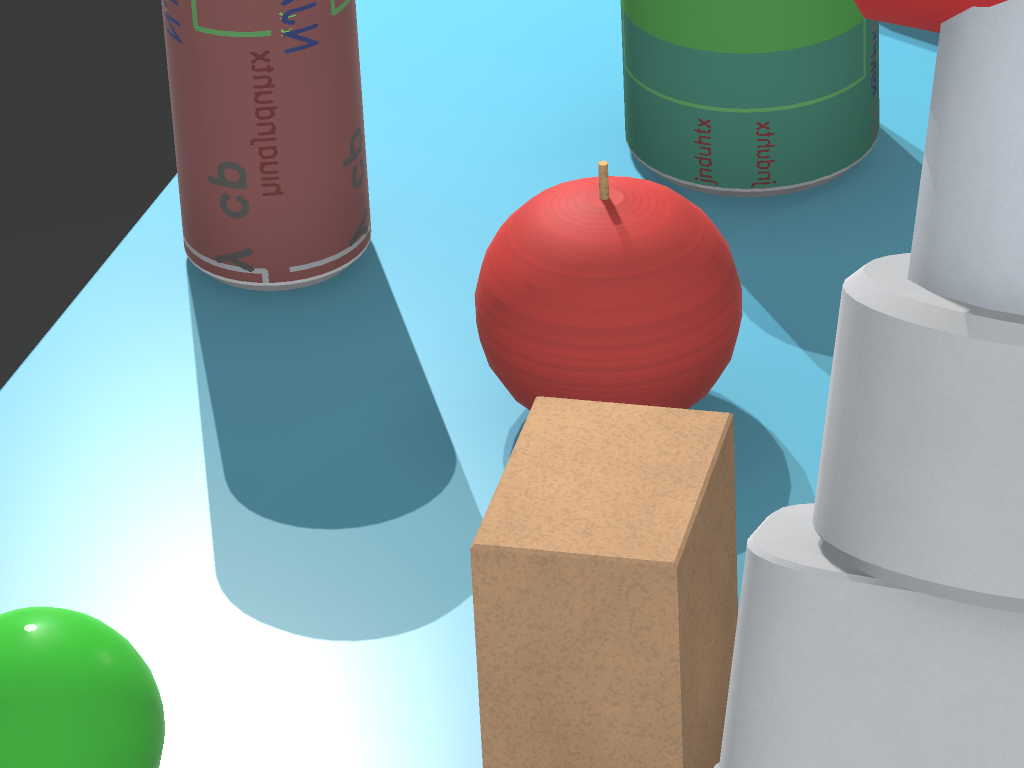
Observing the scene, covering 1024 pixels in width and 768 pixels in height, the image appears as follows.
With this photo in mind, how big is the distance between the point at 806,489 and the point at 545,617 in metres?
0.192

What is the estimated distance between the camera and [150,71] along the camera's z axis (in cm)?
289.6

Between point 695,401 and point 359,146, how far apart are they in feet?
0.456

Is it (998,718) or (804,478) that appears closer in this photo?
(998,718)

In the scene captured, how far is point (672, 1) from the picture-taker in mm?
1320

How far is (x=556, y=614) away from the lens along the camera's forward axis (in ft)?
3.402

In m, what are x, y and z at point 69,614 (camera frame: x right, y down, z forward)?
(-0.102, 0.053, 1.085)

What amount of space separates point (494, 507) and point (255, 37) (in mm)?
262

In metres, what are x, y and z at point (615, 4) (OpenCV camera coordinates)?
(0.032, -0.117, 1.456)

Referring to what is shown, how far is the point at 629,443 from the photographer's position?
1.066 m

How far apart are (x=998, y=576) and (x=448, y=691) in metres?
0.424

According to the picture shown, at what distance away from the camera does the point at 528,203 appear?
123.1 cm

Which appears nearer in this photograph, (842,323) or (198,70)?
(842,323)

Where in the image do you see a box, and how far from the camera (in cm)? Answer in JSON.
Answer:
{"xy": [608, 589], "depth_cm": 103.0}

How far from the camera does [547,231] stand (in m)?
1.214

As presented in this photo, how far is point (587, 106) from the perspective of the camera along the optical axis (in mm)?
1400

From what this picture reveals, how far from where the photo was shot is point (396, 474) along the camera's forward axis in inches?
48.45

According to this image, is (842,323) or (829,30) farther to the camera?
(829,30)
